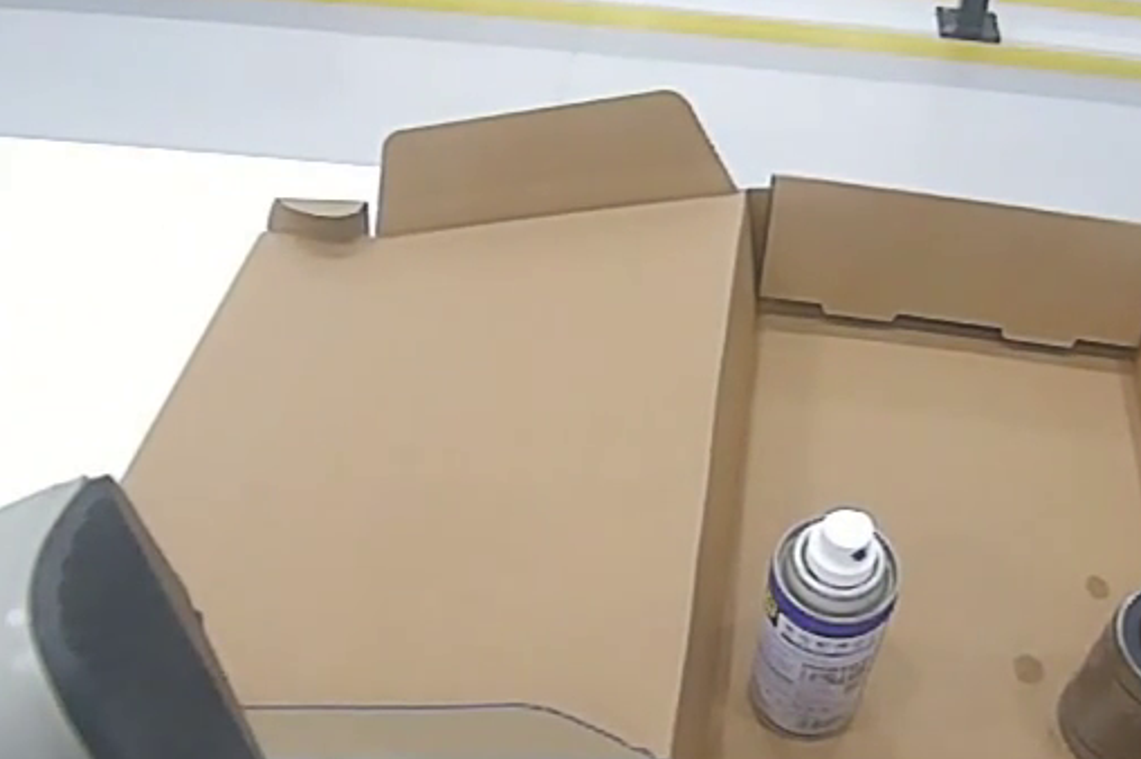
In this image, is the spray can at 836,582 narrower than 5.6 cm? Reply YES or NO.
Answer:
YES
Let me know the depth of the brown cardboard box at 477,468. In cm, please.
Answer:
44.9
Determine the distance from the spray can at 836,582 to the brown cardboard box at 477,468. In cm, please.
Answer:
17.3
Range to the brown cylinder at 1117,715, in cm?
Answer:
39.5
